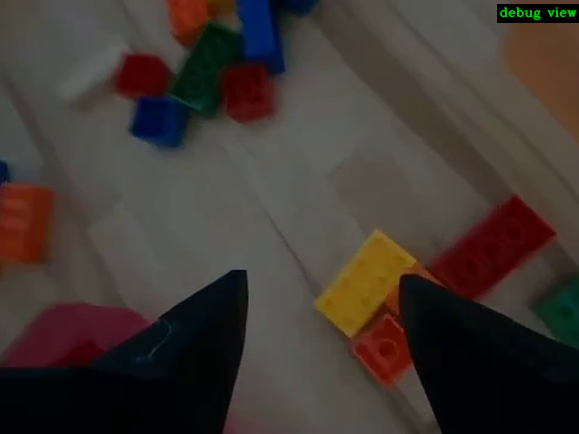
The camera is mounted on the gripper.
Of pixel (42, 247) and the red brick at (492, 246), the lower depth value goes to the red brick at (492, 246).
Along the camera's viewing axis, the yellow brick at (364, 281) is 0.245 meters out.
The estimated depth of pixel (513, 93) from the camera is 0.257 meters.
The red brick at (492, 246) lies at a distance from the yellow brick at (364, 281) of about 0.078 meters.
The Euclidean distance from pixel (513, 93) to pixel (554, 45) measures 0.041 meters.
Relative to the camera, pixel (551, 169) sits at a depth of 0.246 meters.
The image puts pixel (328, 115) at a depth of 0.285 meters.
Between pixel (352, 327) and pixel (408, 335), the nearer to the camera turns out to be pixel (408, 335).
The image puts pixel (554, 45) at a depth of 0.254 meters.
